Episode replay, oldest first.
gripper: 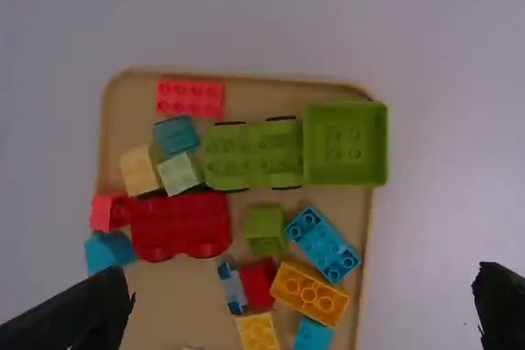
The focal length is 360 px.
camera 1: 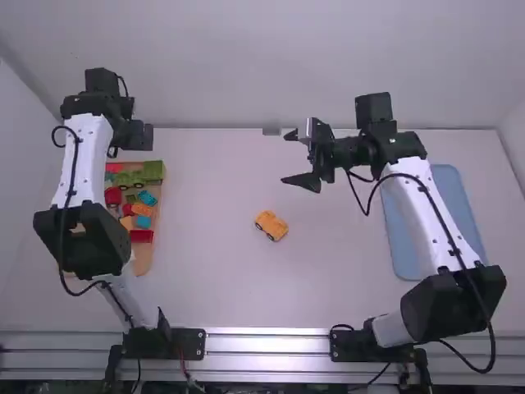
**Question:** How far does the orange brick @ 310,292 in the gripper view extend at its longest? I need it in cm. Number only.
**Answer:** 6.5

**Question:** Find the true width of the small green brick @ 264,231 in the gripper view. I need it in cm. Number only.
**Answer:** 3.5

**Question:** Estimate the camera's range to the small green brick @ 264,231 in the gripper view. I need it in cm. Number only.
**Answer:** 30.3

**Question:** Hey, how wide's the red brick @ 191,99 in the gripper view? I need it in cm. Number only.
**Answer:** 3.3

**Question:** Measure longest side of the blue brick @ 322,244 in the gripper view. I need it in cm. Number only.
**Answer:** 6.5

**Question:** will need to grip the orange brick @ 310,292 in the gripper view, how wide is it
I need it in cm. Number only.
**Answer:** 3.4

